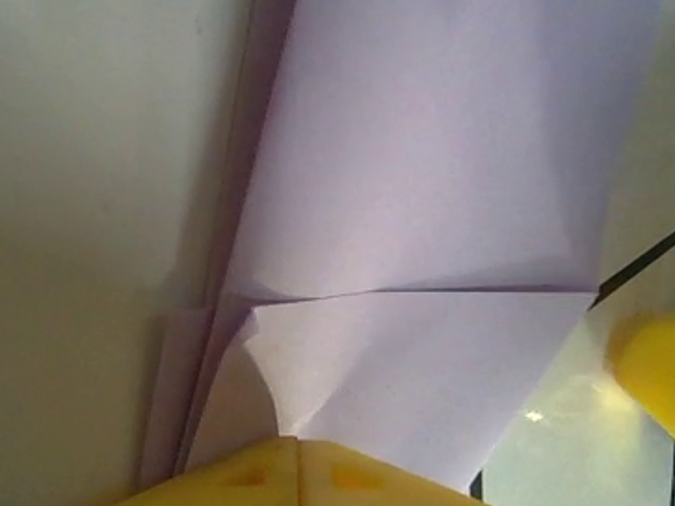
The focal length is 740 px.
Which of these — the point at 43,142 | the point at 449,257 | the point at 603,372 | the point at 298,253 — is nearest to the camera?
the point at 43,142

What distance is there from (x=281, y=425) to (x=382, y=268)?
0.025 metres

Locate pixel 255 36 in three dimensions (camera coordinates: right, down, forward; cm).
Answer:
(-0.9, -2.4, 8.0)

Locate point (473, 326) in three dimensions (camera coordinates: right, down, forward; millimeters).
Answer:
(22, 12, 122)

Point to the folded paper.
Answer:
(469, 114)

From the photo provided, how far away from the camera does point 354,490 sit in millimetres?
79

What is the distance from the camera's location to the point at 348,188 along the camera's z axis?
0.092m

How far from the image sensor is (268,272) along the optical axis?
8.6 centimetres

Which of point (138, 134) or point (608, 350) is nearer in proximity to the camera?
point (138, 134)

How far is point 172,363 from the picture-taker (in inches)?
3.18

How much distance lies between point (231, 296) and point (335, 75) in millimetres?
29

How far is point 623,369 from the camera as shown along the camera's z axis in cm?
17.5

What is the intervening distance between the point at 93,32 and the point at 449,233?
6.3cm

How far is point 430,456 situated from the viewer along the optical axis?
0.121m

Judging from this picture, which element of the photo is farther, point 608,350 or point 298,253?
point 608,350

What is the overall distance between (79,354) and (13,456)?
0.037 ft

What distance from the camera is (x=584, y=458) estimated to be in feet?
0.565

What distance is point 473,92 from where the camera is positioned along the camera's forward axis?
10.9 cm
